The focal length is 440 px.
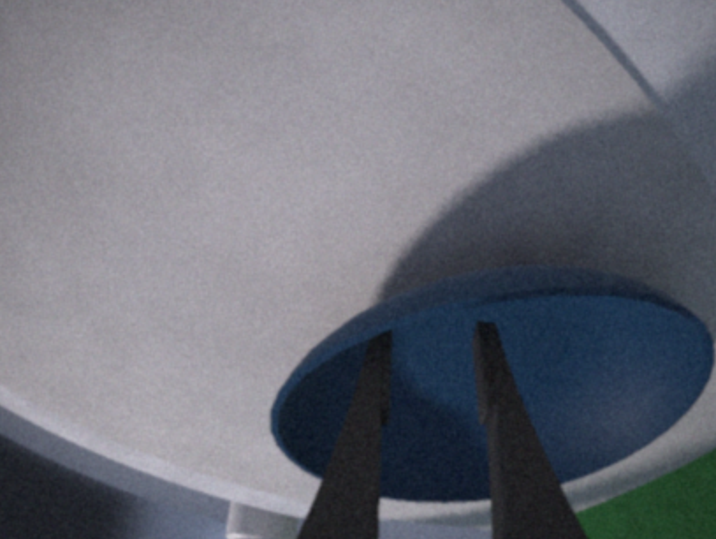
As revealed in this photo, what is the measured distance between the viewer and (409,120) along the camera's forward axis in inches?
4.57

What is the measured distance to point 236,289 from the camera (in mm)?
168

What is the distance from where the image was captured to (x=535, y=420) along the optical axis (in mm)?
215

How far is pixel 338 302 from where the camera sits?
170mm

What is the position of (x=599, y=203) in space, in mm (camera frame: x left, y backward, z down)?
(-80, -130, -22)

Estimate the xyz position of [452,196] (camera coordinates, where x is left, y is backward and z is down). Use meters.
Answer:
(-0.029, -0.133, -0.023)

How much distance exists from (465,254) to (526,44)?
0.07 metres

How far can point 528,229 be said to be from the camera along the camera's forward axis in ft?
0.46

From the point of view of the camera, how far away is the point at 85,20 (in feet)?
0.31

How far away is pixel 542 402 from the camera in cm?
21.0

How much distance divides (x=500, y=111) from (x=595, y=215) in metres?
0.05

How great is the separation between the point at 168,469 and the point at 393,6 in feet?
1.31

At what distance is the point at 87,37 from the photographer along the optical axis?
99 millimetres

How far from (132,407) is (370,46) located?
26.2 cm
